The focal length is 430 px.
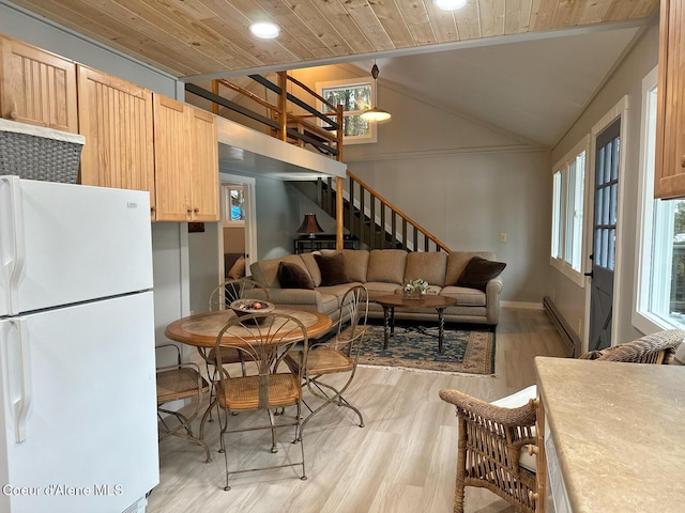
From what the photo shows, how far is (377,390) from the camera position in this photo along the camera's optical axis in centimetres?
345

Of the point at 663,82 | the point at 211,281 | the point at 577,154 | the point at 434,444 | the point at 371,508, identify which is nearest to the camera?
the point at 663,82

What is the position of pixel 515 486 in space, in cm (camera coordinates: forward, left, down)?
(164, -67, 89)

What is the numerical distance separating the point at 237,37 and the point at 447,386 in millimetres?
2963

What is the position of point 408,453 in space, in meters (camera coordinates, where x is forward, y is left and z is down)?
(2.50, -0.39, 1.16)

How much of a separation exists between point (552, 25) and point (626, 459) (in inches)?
87.4

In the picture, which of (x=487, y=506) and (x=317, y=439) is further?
(x=317, y=439)

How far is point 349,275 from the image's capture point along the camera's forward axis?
6.34 metres

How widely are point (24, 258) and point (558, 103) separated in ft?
15.5

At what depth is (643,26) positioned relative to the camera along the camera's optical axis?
224 cm

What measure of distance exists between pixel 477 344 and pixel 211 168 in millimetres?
3430

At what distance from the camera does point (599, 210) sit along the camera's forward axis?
3.57m

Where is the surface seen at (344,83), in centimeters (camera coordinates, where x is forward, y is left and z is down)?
(779, -3, -317)

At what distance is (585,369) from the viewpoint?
134 cm

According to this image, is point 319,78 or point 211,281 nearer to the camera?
point 211,281

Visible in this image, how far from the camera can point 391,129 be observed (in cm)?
746

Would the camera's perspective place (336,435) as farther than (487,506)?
Yes

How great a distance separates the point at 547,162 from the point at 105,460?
22.6 ft

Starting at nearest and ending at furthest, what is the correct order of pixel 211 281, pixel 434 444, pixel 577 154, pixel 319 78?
pixel 434 444
pixel 577 154
pixel 211 281
pixel 319 78

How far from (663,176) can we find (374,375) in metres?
2.84

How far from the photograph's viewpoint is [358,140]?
7.66 m

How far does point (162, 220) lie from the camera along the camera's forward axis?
2.50 metres

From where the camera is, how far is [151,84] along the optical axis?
2818 millimetres
